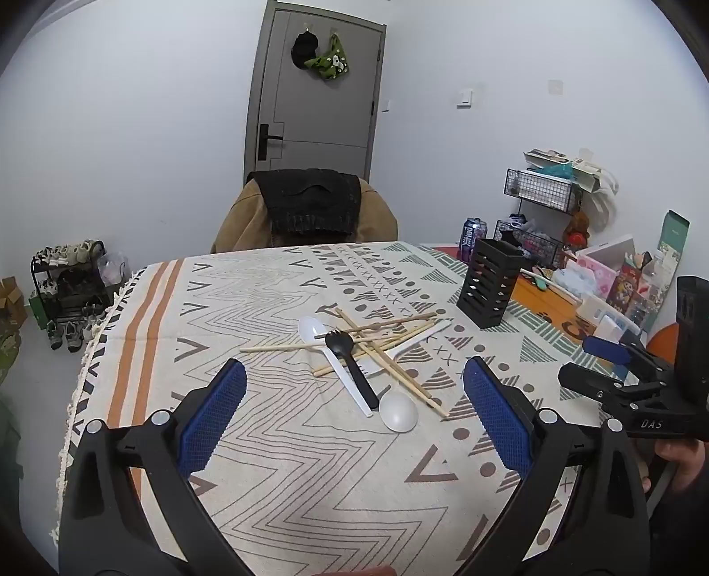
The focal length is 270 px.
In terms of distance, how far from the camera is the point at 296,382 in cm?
26.4

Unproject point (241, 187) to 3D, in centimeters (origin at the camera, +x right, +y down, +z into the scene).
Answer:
(-71.6, -63.1, 154.2)

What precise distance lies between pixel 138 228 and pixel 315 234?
4.657 feet

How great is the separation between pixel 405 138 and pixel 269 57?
3.356ft

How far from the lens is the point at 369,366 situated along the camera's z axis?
29.9cm

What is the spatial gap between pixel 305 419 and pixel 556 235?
99.6 centimetres

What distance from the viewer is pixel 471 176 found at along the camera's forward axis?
43.52 inches

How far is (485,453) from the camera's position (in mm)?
199

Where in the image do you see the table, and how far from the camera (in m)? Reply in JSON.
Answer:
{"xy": [265, 466], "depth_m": 0.176}

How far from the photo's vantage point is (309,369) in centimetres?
28.4

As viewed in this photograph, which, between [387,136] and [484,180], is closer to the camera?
[484,180]

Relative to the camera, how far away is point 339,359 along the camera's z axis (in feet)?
1.00

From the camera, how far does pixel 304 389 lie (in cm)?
25.8

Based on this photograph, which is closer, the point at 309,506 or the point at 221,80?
the point at 309,506

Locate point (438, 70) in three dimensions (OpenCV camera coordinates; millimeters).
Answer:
(459, -1174, 1086)

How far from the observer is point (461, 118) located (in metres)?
1.07

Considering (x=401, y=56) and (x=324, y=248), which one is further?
(x=401, y=56)

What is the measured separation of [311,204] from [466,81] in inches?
41.56
